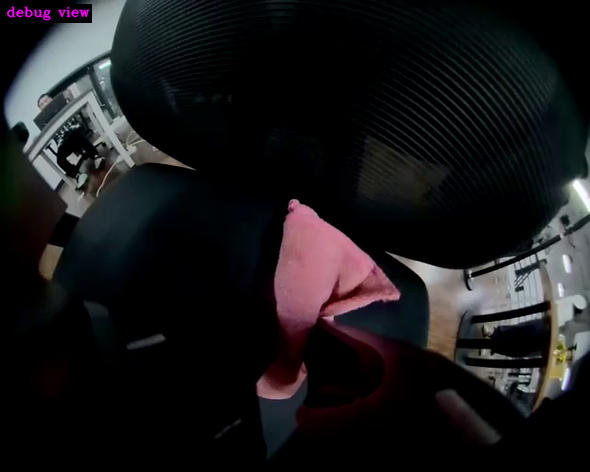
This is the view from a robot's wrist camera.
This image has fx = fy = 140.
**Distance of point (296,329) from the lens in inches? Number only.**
3.2

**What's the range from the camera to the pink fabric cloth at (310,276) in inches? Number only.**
3.5

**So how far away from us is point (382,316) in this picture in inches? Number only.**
3.7

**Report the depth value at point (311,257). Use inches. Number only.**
3.5

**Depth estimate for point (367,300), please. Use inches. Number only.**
3.5

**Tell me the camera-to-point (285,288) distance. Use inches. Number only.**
3.6

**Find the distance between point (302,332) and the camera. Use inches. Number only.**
3.2

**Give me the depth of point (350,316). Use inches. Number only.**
3.6

